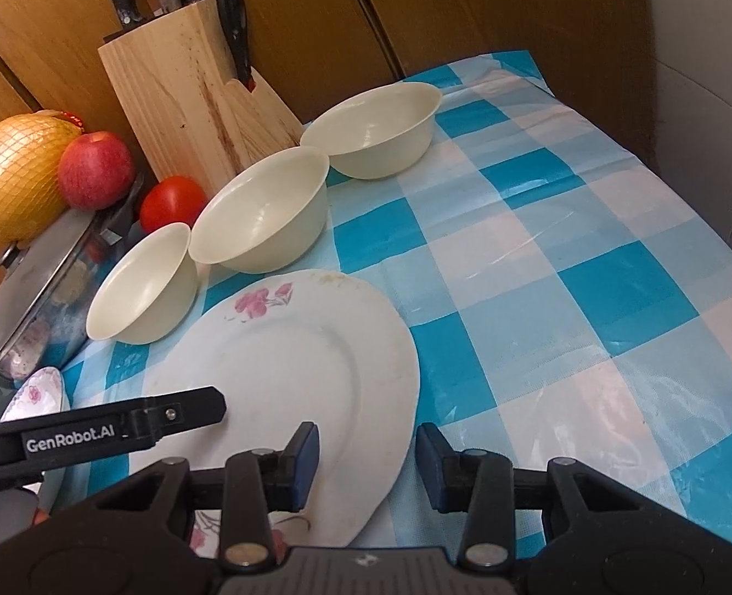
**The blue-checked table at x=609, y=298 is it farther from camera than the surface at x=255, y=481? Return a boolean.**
true

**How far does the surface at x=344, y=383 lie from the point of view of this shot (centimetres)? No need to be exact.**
19 centimetres

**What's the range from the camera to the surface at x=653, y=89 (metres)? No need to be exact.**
0.43 metres

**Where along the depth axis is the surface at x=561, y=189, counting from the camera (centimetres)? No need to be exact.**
23 centimetres

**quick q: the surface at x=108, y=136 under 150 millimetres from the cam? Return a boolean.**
false

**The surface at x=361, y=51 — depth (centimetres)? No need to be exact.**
39 centimetres

